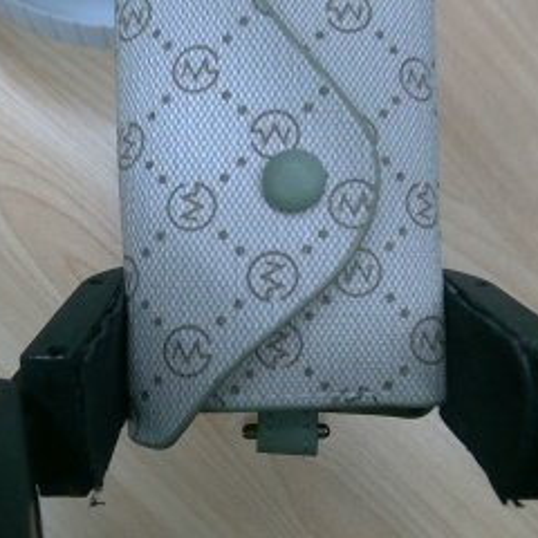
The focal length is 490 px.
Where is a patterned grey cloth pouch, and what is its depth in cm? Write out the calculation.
Position in the image: (276, 117)
Edges: (123, 224), (435, 214)
Span in pixels = √((435 - 123)² + (224 - 214)²) = 312 px
Physical span ≈ 5.4 cm
Depth = focal length · physical span / span in pixels = 490 · 5.4 / 312 = 8.5 cm
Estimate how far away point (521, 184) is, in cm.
20.7
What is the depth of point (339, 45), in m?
0.081
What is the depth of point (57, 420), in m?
0.068
